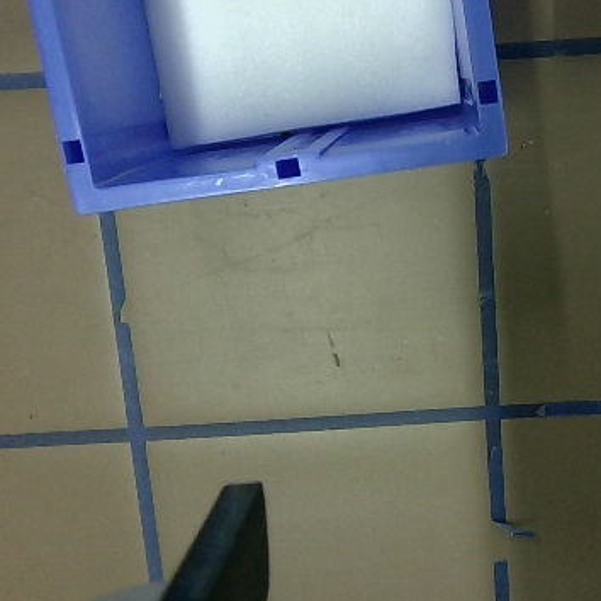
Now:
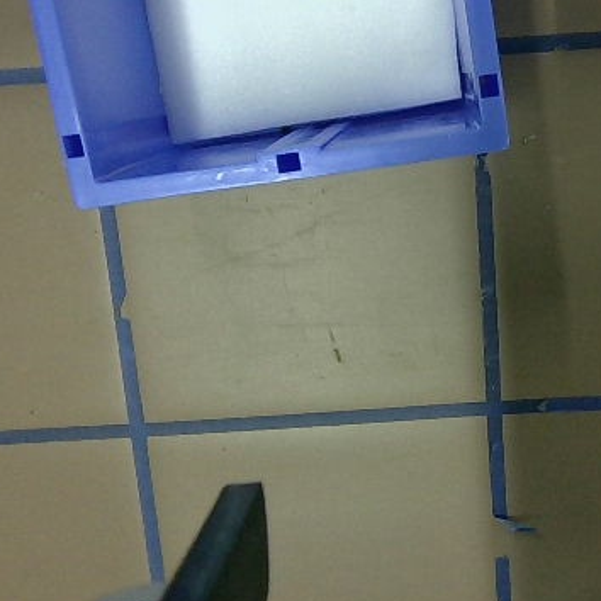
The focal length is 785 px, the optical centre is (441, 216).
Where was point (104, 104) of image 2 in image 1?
[104, 109]
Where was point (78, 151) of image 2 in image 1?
[79, 157]
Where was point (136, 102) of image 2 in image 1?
[136, 108]
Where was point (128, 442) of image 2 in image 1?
[127, 446]
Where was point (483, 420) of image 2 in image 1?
[481, 424]
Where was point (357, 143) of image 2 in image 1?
[356, 148]
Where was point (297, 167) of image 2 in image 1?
[297, 172]
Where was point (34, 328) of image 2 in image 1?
[34, 332]
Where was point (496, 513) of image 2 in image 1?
[495, 517]
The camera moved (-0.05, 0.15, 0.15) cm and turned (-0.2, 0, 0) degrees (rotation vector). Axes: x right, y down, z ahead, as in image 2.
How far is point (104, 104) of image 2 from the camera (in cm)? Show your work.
In image 1: (104, 109)
Lens distortion: small
Without the rotation = (104, 109) rotated by (0.2, 0, 0) degrees = (104, 106)
Disparity in y = 106 − 104 = 2 px, too small to triangulate
Depth ≈ 39.6 cm
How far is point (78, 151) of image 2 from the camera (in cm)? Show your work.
In image 1: (79, 157)
Lens distortion: small
Without the rotation = (79, 157) rotated by (0.2, 0, 0) degrees = (79, 154)
Disparity in y = 154 − 151 = 3 px, too small to triangulate
Depth ≈ 37.4 cm
